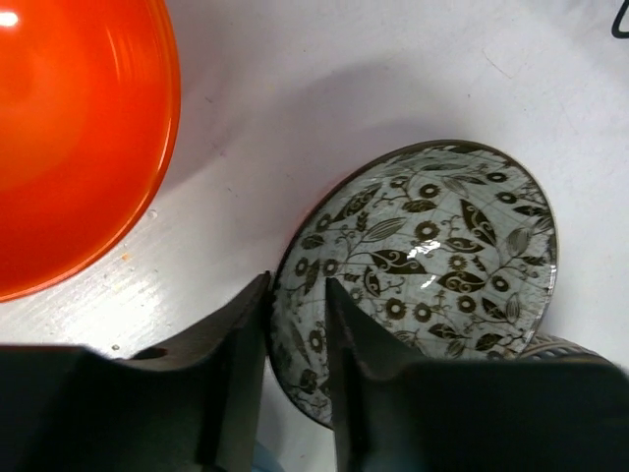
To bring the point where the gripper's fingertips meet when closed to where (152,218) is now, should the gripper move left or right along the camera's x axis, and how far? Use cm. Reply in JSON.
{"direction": "left", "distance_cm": 5.8}

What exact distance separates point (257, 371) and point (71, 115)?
94 mm

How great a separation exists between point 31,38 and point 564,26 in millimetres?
212

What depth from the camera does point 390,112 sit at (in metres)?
0.167

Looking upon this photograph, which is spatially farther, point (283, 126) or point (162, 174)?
point (283, 126)

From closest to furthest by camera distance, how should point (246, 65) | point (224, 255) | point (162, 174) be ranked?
point (162, 174) < point (246, 65) < point (224, 255)

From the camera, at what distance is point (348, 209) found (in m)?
0.163

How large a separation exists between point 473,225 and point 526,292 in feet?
0.114

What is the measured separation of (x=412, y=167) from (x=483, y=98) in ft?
0.209

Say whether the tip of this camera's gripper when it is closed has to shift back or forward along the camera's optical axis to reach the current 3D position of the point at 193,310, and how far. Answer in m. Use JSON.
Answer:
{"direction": "forward", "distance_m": 0.022}

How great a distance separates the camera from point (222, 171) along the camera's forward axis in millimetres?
155

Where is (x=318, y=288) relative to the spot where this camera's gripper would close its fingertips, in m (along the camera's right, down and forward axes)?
(0.008, 0.005, 0.022)

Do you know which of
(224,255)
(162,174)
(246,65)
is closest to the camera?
(162,174)

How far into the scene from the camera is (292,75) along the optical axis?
0.150 meters

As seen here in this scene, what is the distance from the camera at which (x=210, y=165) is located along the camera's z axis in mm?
153

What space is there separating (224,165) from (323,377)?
9.3cm

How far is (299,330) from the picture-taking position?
155 millimetres

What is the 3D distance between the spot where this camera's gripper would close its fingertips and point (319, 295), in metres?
0.026

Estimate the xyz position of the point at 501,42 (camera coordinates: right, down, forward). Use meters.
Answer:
(0.085, -0.088, 0.171)

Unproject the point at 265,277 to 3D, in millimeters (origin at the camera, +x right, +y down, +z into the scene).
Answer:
(-17, 14, 140)

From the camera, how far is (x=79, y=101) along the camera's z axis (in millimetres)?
112

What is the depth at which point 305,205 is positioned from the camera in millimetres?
170

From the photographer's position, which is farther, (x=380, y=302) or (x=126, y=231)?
(x=380, y=302)

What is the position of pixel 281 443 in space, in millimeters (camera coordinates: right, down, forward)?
(-18, 115, 214)

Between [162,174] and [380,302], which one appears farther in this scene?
[380,302]

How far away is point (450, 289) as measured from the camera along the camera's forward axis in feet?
0.599

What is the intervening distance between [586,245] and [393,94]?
0.533ft
